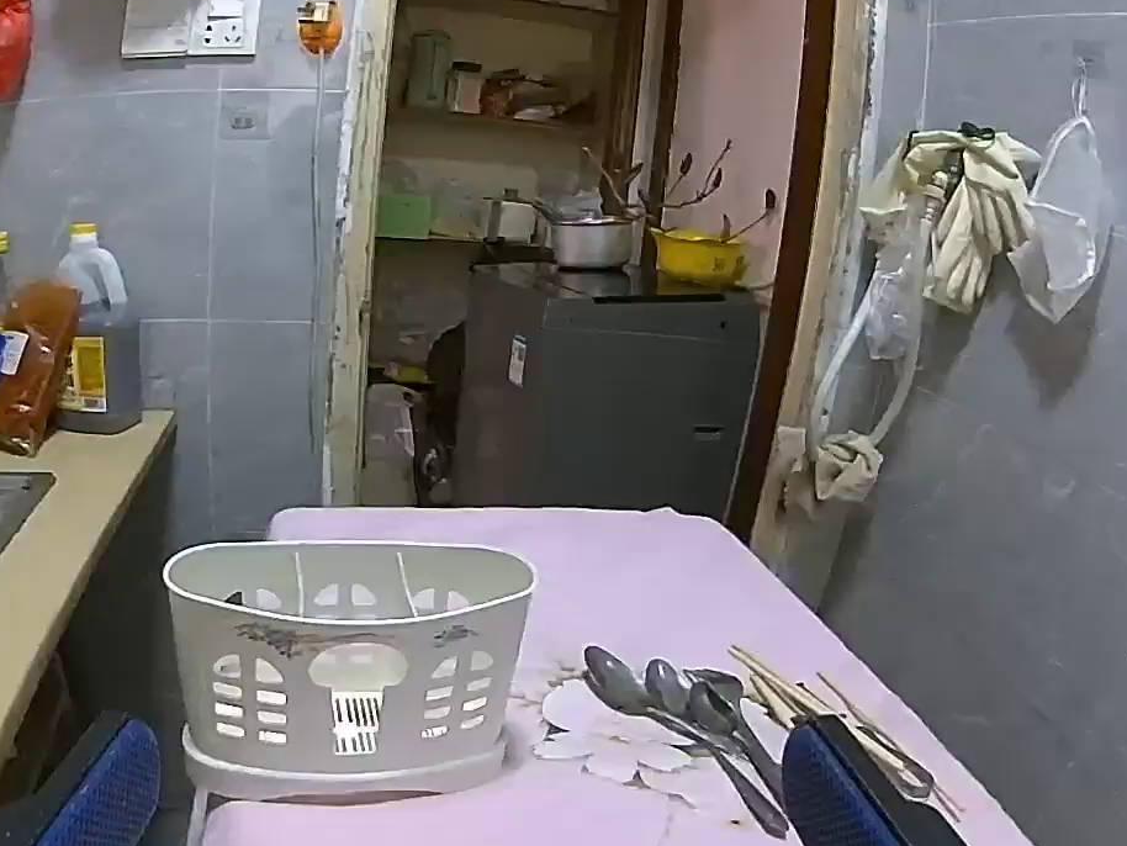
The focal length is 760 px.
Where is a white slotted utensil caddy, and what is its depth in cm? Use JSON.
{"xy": [336, 666], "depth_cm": 35.2}
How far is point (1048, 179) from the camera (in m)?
0.631
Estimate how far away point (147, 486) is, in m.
0.977
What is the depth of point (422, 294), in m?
2.183
